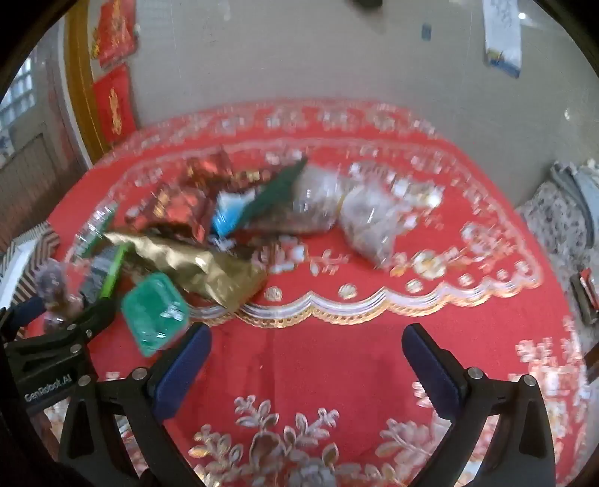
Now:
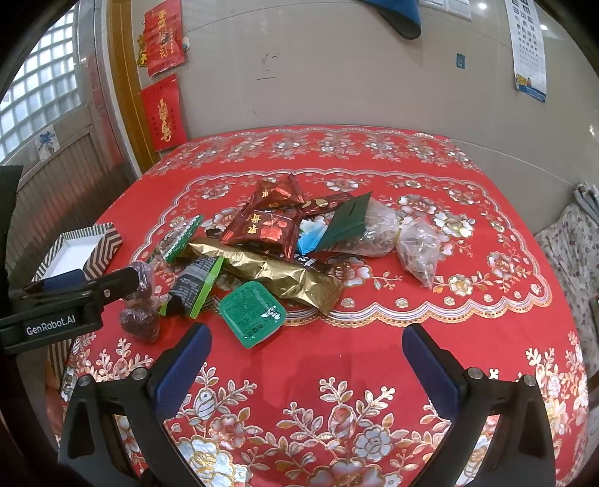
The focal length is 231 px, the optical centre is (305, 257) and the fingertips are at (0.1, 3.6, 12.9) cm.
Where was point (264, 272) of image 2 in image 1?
[167, 260]
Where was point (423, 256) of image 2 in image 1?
[374, 228]
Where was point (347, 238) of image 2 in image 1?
[268, 210]
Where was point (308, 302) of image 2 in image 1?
[212, 297]
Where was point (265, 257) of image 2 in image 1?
[172, 243]
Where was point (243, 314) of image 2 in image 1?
[143, 313]
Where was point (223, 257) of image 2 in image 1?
[126, 246]
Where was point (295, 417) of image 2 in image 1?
[209, 444]
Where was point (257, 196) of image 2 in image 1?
[183, 175]
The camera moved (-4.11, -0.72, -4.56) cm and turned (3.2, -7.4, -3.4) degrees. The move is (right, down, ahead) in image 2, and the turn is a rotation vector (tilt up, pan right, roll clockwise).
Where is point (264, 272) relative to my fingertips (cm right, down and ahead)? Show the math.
In image 1: (167, 260)
Lens distortion: too large to triangulate
Depth ≈ 19.5 cm
Right of the camera = (x - centre x) * depth / focal length = (264 - 305) * 19.5 / 231 = -3.5 cm
Down from the camera = (y - centre y) * depth / focal length = (272 - 257) * 19.5 / 231 = 1.3 cm
From the fingertips = (right, down, depth) - fingertips = (-3.5, 1.3, 19.5) - (0.1, 3.6, 12.9) = (-3.6, -2.3, 6.6) cm
Would the fingertips close on that exact spot? no
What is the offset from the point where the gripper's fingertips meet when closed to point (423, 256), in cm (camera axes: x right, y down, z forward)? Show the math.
In image 1: (374, 228)
Lens distortion: too large to triangulate
Depth ≈ 19.8 cm
Right of the camera ≈ 11.2 cm
Down from the camera ≈ -0.2 cm
From the fingertips = (right, down, depth) - fingertips = (11.2, -0.2, 19.8) - (0.1, 3.6, 12.9) = (11.1, -3.8, 6.9) cm
Would the fingertips close on that exact spot? no
